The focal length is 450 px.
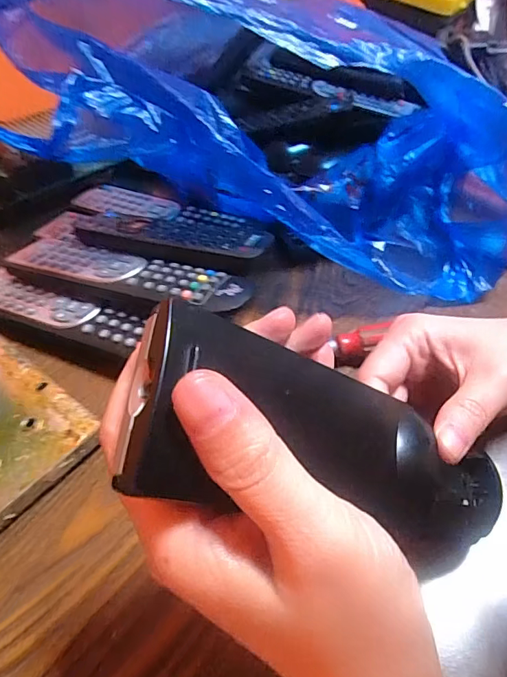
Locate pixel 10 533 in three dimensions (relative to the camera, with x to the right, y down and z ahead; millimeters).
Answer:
(-125, 100, 245)

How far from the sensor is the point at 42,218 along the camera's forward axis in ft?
1.44

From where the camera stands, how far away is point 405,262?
35.2 cm

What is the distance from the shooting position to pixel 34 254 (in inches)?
14.01

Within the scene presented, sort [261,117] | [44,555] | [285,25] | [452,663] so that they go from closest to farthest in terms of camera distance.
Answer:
[452,663], [44,555], [285,25], [261,117]

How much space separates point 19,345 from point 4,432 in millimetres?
75

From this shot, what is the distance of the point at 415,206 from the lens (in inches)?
15.24

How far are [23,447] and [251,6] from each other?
31.5cm

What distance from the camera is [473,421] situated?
17.9 centimetres

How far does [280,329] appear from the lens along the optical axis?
149 mm

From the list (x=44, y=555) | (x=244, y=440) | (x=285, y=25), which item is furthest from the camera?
(x=285, y=25)

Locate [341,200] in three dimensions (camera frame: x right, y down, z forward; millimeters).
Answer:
(70, -110, 351)

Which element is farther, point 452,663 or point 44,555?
point 44,555

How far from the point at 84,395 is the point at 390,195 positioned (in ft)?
0.97

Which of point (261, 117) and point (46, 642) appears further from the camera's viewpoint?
point (261, 117)

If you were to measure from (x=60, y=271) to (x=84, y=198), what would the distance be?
134 millimetres

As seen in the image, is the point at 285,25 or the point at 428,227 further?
the point at 428,227

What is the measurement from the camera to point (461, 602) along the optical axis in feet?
0.70

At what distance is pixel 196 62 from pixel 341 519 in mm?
511

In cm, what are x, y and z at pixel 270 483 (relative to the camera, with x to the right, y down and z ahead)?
(0.4, 3.3, 10.3)

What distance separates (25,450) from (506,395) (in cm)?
25.7

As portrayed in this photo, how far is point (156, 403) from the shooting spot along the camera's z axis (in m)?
0.11

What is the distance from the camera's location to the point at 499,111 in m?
0.31
